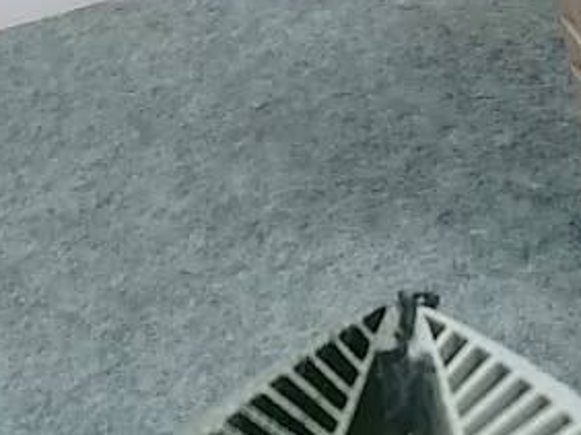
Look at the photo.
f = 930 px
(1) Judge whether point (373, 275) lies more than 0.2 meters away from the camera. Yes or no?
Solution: Yes
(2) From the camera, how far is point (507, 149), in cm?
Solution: About 31.5 centimeters from the camera.
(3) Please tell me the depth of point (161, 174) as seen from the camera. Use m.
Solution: The camera is 0.372 meters from point (161, 174).
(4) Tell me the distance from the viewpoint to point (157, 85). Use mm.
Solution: Depth: 419 millimeters.
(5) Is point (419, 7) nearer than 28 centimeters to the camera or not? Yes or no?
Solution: No
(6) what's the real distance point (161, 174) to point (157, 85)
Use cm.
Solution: 6.3 centimeters
